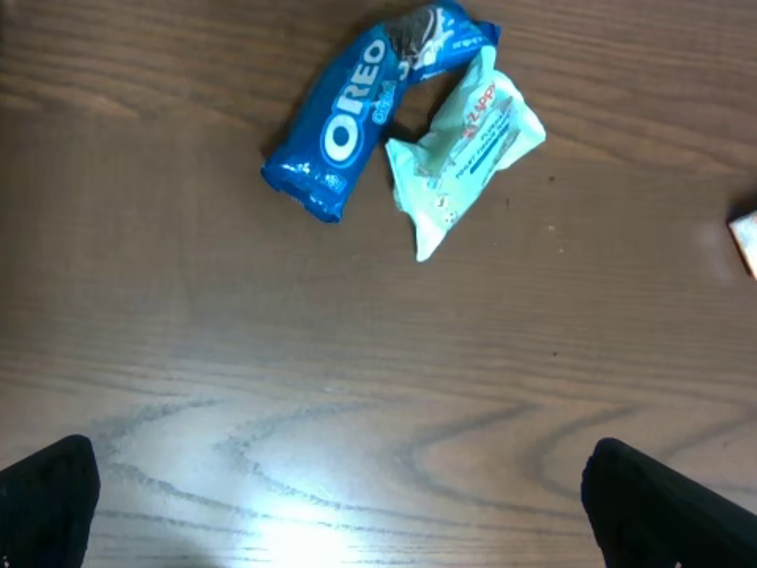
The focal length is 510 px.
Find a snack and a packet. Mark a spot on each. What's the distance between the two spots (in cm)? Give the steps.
Snack: pixel (486, 128), depth ~ 31.4 cm
Packet: pixel (431, 40), depth ~ 31.5 cm
Difference across the image ~ 6.4 cm
Depth difference = 31.5 - 31.4 = 0.1 cm
Total distance = sqrt(difference across the image**2 + depth difference**2) = sqrt(6.4**2 + 0.1**2) = 6.4 cm
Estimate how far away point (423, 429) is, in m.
0.356
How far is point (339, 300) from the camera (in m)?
0.349
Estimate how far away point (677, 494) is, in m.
0.071
